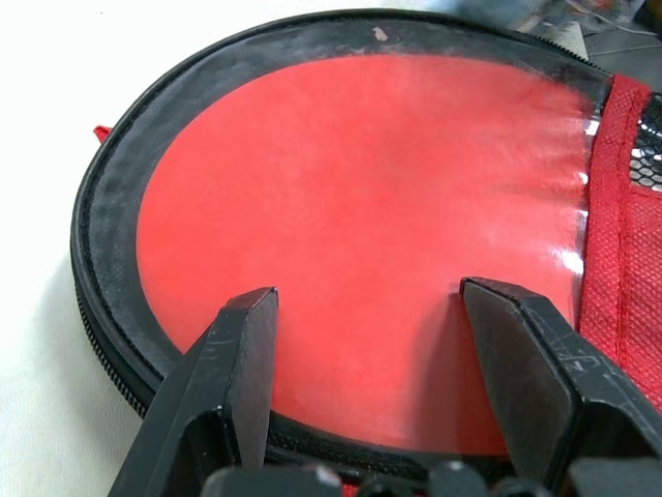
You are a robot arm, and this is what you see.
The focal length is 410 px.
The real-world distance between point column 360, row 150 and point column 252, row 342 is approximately 8.6 centimetres.
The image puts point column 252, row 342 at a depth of 7.8 centimetres.
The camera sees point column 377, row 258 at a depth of 11.6 centimetres.
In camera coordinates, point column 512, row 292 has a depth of 8.5 centimetres.
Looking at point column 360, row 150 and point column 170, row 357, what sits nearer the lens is point column 170, row 357.
